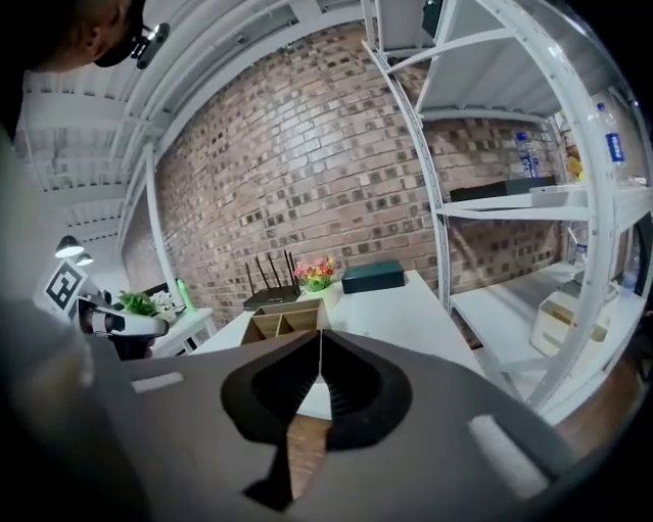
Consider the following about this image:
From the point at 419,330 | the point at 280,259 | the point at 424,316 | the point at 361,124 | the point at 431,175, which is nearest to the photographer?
the point at 419,330

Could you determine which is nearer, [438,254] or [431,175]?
[431,175]

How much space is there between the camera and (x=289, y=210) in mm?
743

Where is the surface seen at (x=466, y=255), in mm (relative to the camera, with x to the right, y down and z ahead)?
(630, -19, 558)

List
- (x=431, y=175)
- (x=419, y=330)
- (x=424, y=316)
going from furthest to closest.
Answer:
(x=431, y=175), (x=424, y=316), (x=419, y=330)

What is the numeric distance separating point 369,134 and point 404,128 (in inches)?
6.13

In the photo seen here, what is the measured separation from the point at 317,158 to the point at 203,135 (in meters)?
0.981

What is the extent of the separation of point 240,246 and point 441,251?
1.065m

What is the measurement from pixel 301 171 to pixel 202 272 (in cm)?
114.1

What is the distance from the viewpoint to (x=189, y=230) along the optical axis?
3.345 ft

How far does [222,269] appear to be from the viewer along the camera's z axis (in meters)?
0.997

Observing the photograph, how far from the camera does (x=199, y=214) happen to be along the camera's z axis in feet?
3.065

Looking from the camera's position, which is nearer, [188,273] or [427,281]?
[427,281]

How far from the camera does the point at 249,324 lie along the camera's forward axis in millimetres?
352

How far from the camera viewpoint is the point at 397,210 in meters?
0.608

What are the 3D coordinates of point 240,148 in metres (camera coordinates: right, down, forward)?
(-0.506, -0.663, 0.715)

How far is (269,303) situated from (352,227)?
1.609ft

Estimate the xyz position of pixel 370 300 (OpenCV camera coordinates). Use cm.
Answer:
(15.1, 13.8, 51.4)

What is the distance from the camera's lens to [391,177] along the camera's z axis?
1.886 feet

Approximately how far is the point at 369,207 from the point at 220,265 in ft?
3.466

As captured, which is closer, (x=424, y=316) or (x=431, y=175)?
(x=424, y=316)

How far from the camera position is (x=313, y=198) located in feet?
2.280

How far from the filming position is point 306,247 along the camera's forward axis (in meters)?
0.772
